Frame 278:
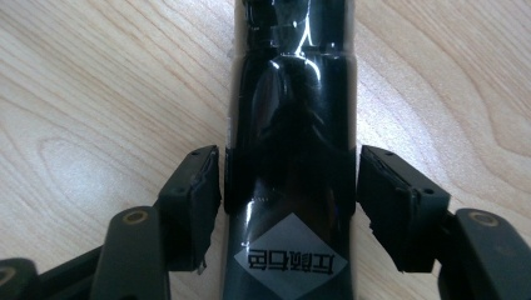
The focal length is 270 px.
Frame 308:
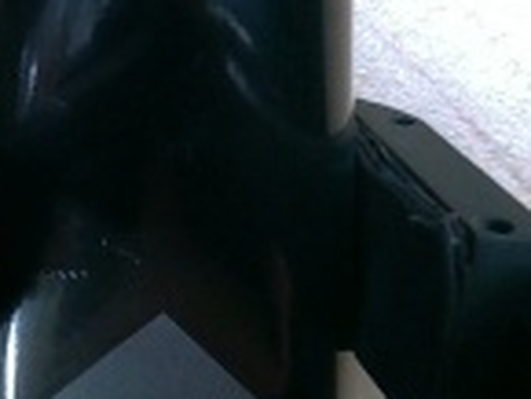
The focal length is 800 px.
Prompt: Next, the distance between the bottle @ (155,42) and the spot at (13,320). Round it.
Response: About 3 cm.

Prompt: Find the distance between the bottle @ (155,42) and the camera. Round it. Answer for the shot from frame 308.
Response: About 7 cm.

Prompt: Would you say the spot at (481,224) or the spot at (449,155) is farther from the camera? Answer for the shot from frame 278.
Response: The spot at (449,155).

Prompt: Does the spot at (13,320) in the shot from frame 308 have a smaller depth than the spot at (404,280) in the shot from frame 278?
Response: Yes.

